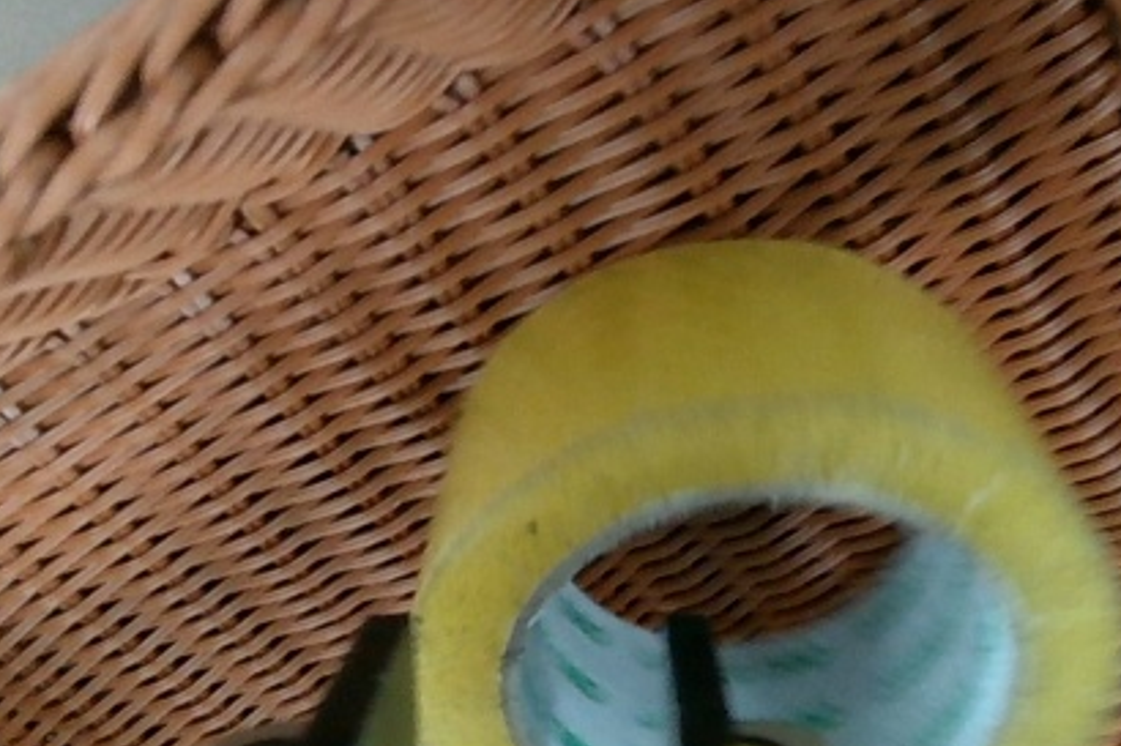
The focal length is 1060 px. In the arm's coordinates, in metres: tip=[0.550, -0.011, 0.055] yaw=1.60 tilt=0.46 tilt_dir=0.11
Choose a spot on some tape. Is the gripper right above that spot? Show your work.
Tape: at (755, 348)
Going straight down, the gripper lands at: (535, 674)
Offset right in the image ≈ 0.034 m
Offset up in the image ≈ 0.050 m
Image right, in the arm's axes = (cos(yaw), sin(yaw)) = (cos(1.60), sin(1.60)) = (-0.029, 1.000)
Image up, in the arm's axes = (-sin(yaw), cos(yaw)) = (-1.000, -0.029)
Move = offset right × image right + offset up × image up = 0.034 × (-0.029, 1.000) + 0.050 × (-1.000, -0.029) = (-0.051, 0.033) m
Goal = tip + move = (0.550, -0.011) + (-0.051, 0.033) = (0.499, 0.022) m
Distance to move = √((-0.051)² + 0.033²) = 0.061 m
Lined up (within 0.02 m)? 0.061 ≥ 0.02, so no
